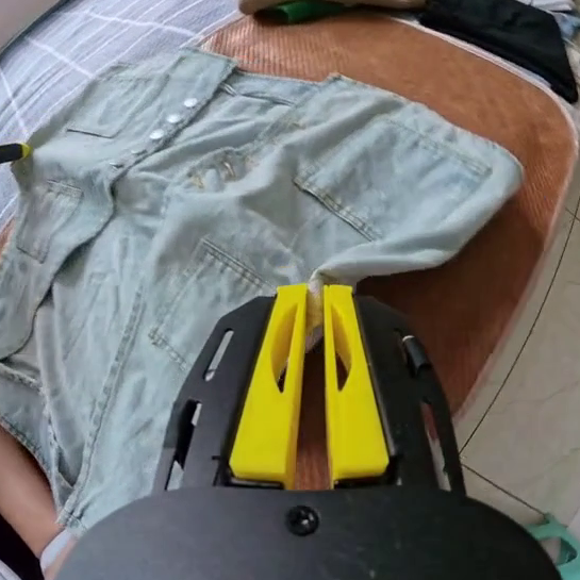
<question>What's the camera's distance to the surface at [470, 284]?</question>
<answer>22.2 centimetres</answer>
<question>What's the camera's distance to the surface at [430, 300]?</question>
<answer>22.4 centimetres</answer>
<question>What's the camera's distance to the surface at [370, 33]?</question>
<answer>32.9 centimetres</answer>
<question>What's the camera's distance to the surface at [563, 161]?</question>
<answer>23.9 centimetres</answer>
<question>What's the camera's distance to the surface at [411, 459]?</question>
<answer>5.7 centimetres</answer>
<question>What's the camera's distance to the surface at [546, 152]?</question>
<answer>24.4 centimetres</answer>
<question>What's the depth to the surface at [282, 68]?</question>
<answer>32.6 centimetres</answer>
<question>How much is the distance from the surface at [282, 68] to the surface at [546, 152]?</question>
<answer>34.5 centimetres</answer>
